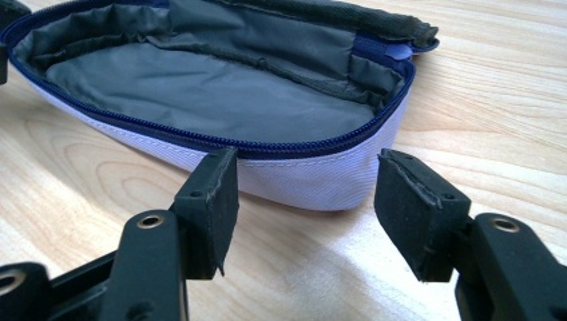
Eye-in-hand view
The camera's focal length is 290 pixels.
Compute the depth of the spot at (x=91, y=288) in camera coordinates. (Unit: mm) about 62 millimeters
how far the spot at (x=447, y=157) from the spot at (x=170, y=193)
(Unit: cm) about 14.9 centimeters
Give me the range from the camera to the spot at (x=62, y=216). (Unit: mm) about 145 millimeters
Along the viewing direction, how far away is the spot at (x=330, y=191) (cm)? about 11.7 centimeters
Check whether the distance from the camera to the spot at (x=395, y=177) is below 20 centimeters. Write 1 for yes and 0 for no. 1
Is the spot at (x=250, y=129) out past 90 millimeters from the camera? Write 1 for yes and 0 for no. 1
